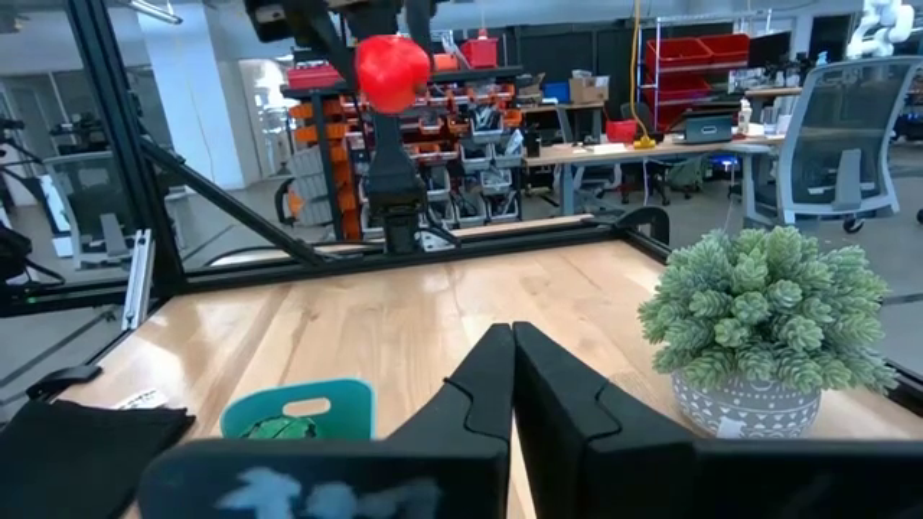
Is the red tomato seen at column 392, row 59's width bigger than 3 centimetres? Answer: Yes
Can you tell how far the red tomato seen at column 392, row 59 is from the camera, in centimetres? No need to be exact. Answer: 34
